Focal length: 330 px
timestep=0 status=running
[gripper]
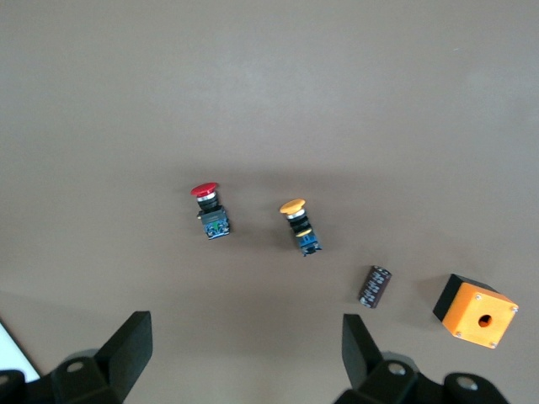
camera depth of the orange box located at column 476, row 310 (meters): 0.474
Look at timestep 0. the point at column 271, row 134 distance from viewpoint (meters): 0.470
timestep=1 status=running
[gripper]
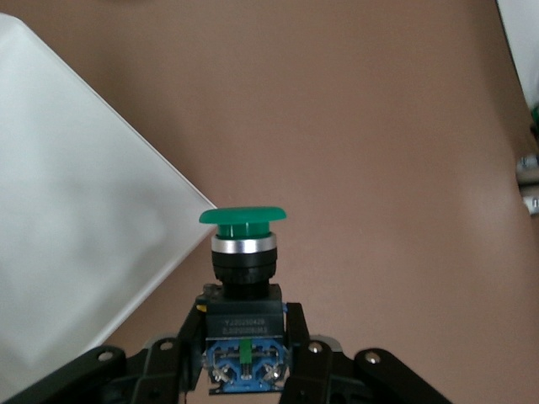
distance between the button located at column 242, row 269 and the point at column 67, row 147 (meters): 0.262
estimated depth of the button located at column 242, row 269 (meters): 0.132
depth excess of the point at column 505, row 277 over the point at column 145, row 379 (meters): 0.329
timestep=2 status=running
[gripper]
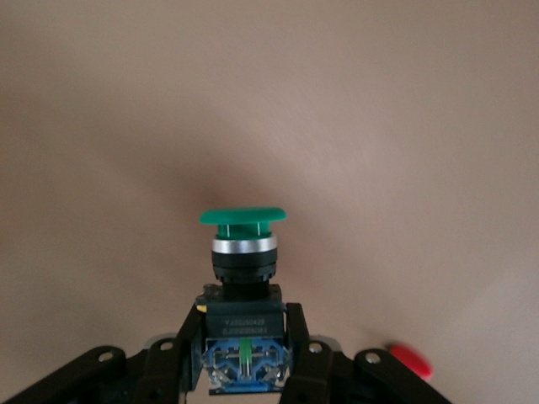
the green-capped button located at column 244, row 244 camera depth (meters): 0.132
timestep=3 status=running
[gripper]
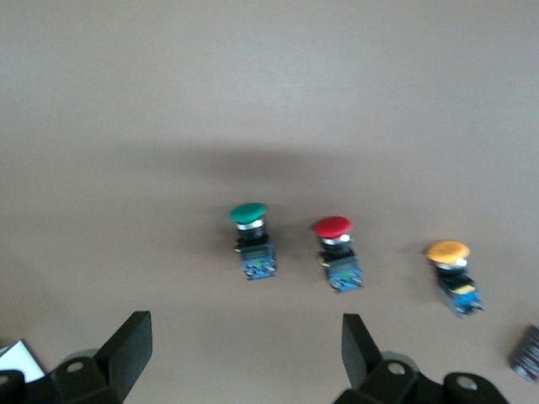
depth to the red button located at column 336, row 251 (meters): 0.348
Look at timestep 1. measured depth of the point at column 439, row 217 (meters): 0.415
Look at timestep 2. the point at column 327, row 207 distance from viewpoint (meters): 0.290
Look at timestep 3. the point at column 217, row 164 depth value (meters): 0.350
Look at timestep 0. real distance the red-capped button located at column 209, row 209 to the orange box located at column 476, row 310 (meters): 0.418
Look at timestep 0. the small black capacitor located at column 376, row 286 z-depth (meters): 0.502
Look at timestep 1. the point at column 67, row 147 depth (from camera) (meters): 0.305
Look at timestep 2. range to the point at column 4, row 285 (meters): 0.304
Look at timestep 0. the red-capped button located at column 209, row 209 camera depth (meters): 0.470
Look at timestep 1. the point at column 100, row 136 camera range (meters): 0.308
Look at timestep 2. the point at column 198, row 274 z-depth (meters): 0.301
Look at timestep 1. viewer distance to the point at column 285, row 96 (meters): 0.395
